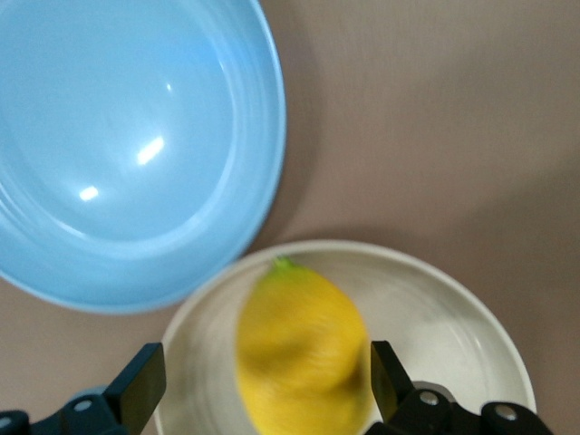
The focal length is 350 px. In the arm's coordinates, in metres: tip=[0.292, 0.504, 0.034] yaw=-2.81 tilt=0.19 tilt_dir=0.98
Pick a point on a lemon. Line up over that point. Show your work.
Lemon: pixel (304, 354)
Going straight down, the gripper lands at: (269, 346)
Error right in the image ≈ 0.017 m
Error up in the image ≈ 0.004 m
Image right, in the arm's axes = (cos(yaw), sin(yaw)) = (cos(-2.81), sin(-2.81)) = (-0.946, -0.326)
Image up, in the arm's axes = (-sin(yaw), cos(yaw)) = (0.326, -0.946)
Move = error right · image right + error up · image up = 0.017 · (-0.946, -0.326) + 0.004 · (0.326, -0.946) = (-0.015, -0.009) m
Target = tip + move = (0.292, 0.504) + (-0.015, -0.009) = (0.277, 0.495) m
Distance to move = √((-0.015)² + (-0.009)²) = 0.017 m
Lined up before the move (within 0.02 m)? 0.017 < 0.02, so yes
